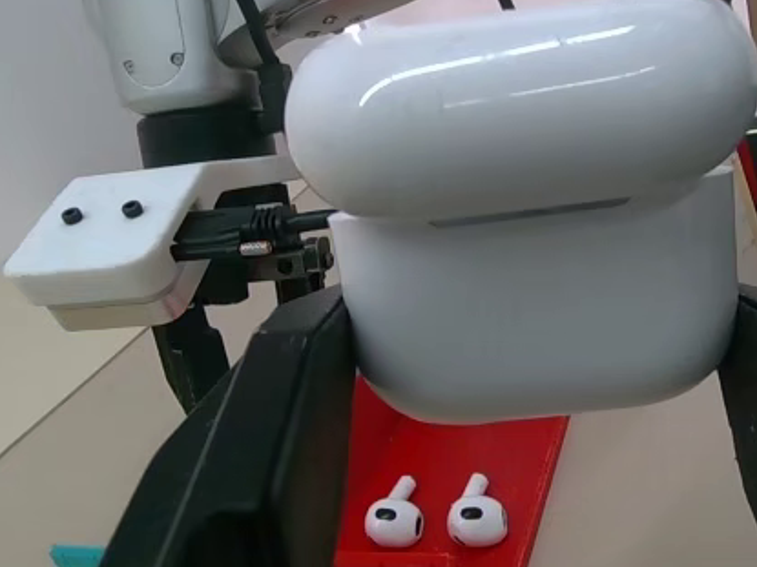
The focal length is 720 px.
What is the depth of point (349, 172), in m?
0.075
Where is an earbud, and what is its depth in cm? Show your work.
Position in the image: (475, 515)
Opposite edges: (451, 509), (504, 509)
Apparent span = 504 - 451 = 53 px
Real span ≈ 1.6 cm
Depth = focal length · real span / apparent span = 720 · 1.6 / 53 = 21.7 cm
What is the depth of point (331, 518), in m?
0.080
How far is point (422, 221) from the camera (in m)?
0.082
